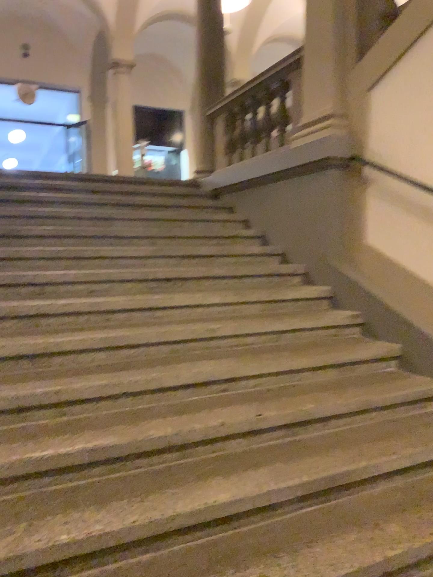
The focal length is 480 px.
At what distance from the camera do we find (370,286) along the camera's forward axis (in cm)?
334

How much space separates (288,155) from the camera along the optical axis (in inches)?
148

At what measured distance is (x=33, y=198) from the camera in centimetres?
434

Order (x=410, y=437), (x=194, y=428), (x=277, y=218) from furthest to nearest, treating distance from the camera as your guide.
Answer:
(x=277, y=218), (x=410, y=437), (x=194, y=428)

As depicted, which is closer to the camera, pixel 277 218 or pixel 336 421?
pixel 336 421

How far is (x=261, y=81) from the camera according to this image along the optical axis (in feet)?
15.7

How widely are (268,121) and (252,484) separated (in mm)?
3711

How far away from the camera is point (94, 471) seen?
191 cm

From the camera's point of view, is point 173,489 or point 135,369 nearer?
point 173,489

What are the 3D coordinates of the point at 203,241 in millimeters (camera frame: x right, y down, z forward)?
(-106, -346, 4055)

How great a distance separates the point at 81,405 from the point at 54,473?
0.39 meters

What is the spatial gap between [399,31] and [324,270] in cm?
163

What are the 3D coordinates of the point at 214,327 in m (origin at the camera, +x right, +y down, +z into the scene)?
(-0.01, 0.27, 2.95)

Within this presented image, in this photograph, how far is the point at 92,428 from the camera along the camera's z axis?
204 cm

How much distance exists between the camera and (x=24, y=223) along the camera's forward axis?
3791 millimetres

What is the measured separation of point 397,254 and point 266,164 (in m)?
1.47

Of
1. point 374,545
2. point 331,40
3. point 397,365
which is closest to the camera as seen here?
point 374,545

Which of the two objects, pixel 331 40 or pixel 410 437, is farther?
pixel 331 40

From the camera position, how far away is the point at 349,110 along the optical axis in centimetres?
347

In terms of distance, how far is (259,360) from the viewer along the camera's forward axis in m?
2.69

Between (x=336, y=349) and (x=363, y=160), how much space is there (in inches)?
55.0

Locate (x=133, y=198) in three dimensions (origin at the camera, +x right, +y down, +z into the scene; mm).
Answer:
(-827, -840, 4812)

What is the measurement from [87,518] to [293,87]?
371 centimetres
